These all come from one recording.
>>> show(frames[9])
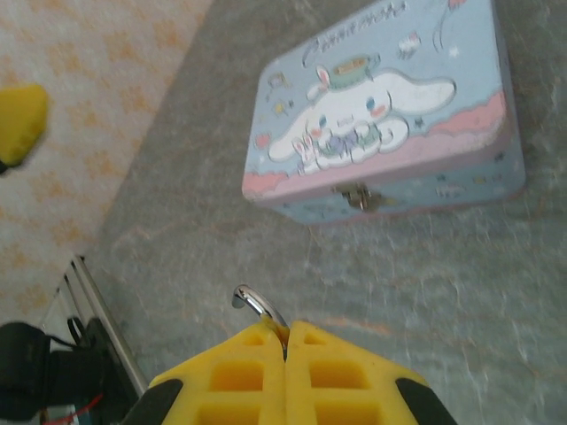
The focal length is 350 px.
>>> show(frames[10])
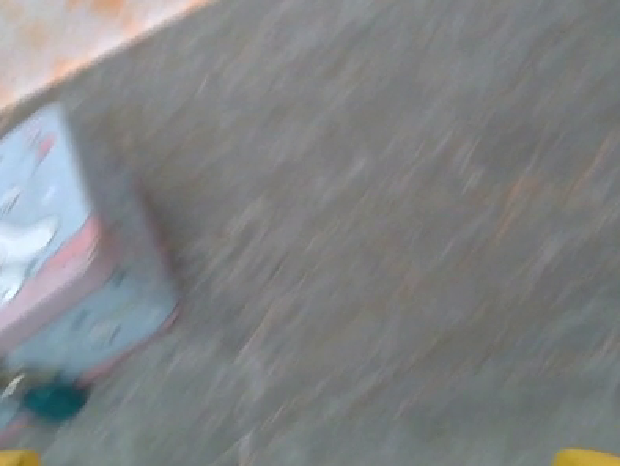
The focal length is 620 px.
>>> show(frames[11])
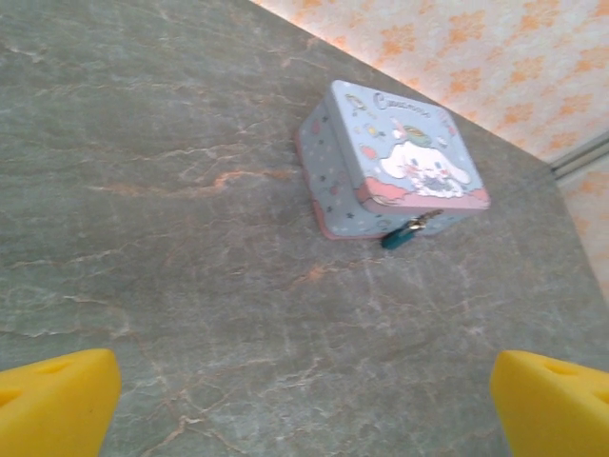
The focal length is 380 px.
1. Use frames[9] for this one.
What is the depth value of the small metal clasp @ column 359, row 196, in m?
About 0.216 m
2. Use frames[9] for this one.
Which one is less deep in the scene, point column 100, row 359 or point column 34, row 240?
Point column 100, row 359
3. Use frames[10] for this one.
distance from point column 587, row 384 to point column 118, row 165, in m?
About 0.317 m
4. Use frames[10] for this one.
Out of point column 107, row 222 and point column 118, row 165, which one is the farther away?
Point column 118, row 165
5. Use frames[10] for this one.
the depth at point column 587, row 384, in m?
About 0.240 m
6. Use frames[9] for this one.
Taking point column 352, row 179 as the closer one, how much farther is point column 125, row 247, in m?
About 0.338 m
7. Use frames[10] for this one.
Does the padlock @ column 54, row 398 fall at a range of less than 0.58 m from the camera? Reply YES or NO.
YES
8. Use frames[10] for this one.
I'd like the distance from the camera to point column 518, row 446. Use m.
About 0.238 m
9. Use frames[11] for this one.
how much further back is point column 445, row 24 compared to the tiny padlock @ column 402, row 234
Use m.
About 0.153 m
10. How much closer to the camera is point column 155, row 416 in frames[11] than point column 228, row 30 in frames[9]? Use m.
0.340 m
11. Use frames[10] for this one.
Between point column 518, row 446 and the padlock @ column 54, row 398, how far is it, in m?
About 0.230 m
